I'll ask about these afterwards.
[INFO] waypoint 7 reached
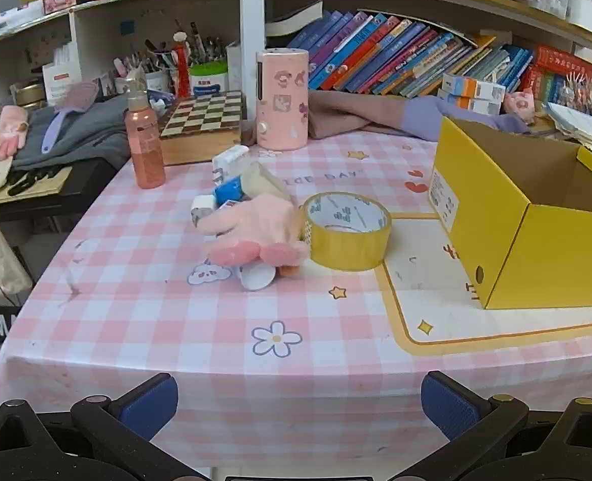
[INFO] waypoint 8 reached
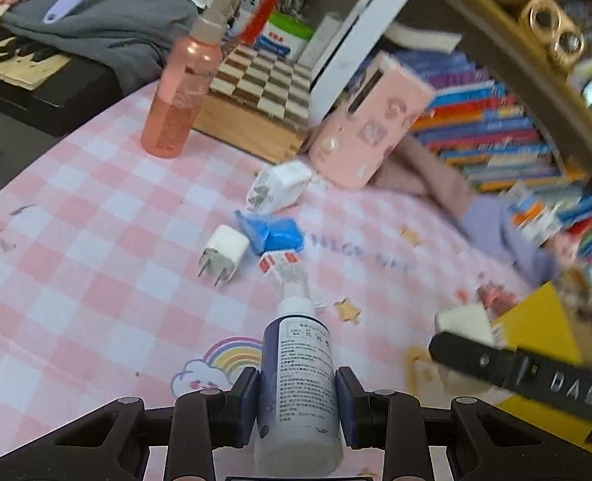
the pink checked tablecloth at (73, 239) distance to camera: 226 millimetres
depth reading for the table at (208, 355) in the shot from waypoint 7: 278 millimetres
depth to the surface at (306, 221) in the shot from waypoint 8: 375 millimetres
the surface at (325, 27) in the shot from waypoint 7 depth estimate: 714 millimetres
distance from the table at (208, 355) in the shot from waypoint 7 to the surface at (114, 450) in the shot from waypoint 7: 222 millimetres
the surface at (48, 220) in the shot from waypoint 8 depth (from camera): 224 millimetres
